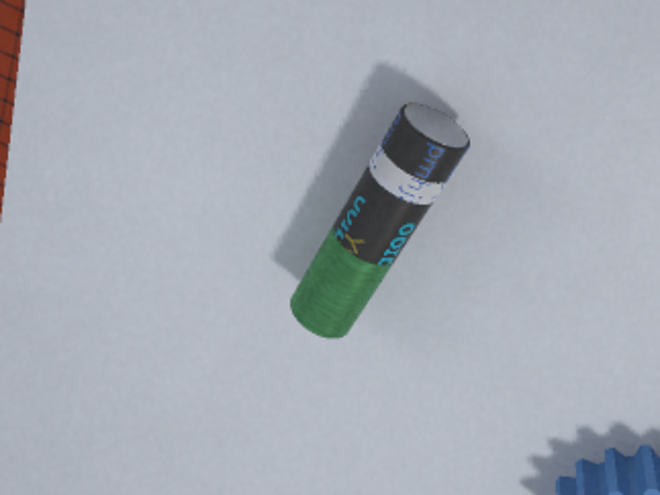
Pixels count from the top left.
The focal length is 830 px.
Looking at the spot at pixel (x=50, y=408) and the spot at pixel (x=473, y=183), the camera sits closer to the spot at pixel (x=473, y=183).
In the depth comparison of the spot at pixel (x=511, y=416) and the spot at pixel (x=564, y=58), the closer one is the spot at pixel (x=564, y=58).
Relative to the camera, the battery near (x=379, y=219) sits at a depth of 0.201 meters.
